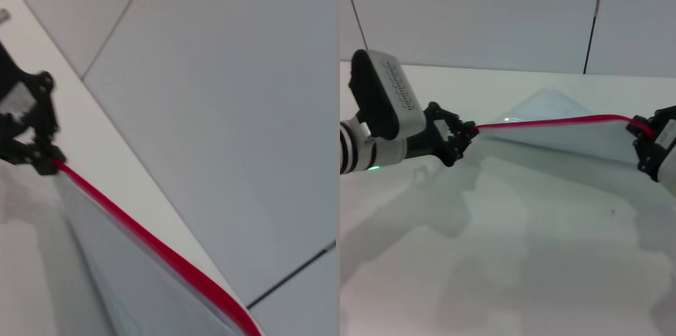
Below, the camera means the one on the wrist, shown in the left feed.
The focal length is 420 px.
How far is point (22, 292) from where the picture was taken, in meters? Somewhere near 0.360 meters.
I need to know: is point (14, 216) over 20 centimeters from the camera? Yes.
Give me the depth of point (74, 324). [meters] Looks like 0.369 meters.
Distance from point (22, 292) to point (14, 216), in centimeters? The distance is about 8.2 centimeters.
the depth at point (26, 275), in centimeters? Roughly 37.3 centimeters.
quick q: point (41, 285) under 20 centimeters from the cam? No.
